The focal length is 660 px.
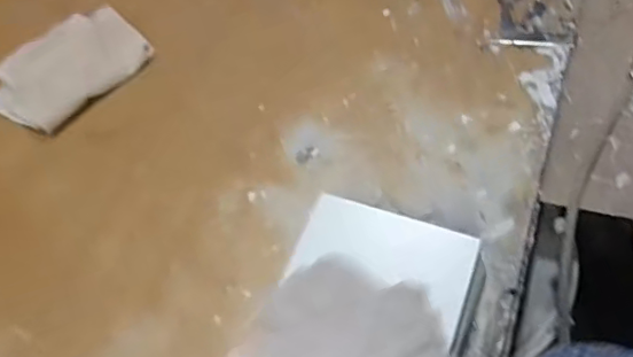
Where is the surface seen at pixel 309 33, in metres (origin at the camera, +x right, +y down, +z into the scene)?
(-0.007, -0.167, 0.762)

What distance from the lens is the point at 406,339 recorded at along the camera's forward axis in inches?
18.84

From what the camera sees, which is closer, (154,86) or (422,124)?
(422,124)

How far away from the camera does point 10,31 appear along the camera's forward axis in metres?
0.804

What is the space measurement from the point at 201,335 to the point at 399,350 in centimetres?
20.4

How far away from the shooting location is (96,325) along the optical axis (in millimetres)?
633

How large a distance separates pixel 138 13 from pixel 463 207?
445 mm

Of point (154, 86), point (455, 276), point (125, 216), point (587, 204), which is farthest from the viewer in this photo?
point (154, 86)

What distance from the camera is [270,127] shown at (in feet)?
2.307

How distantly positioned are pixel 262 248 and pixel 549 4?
428 mm

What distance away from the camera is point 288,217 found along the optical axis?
0.643 meters

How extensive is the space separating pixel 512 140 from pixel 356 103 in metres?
0.168

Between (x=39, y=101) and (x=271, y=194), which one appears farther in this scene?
(x=39, y=101)

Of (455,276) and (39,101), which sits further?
(39,101)

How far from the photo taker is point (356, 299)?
49.0 cm

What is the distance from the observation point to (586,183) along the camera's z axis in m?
0.627

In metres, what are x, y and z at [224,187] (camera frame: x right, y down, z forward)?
(-0.087, 0.007, 0.676)

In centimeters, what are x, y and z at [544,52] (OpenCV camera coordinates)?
(25.3, -13.9, 69.9)

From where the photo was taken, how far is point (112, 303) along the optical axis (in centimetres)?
64.0

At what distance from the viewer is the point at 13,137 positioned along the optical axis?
74.9 cm

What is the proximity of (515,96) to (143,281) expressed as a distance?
1.323 ft

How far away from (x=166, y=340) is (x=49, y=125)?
0.271m

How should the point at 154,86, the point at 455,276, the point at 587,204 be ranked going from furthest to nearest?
the point at 154,86
the point at 587,204
the point at 455,276
